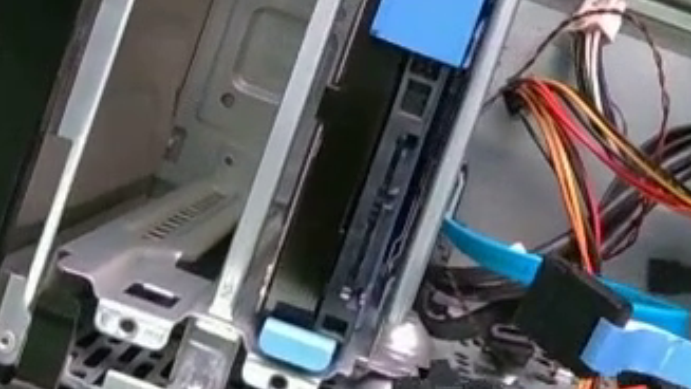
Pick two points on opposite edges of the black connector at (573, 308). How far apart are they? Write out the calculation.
Actual size ≈ 1.5 cm
Opposite edges: (545, 354), (593, 278)
Size in the image = √((593 - 545)² + (354 - 278)²) = 90 px
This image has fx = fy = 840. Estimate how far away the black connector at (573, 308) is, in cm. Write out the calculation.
Depth = focal length × actual size / size in the image = 840 × 1.5 / 90 = 14.0 cm
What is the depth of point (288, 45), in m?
0.339
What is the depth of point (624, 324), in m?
0.132
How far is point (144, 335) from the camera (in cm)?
18.5
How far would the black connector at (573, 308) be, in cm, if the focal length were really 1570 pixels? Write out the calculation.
Depth = focal length × actual size / size in the image = 1570 × 1.5 / 90 = 26.2 cm
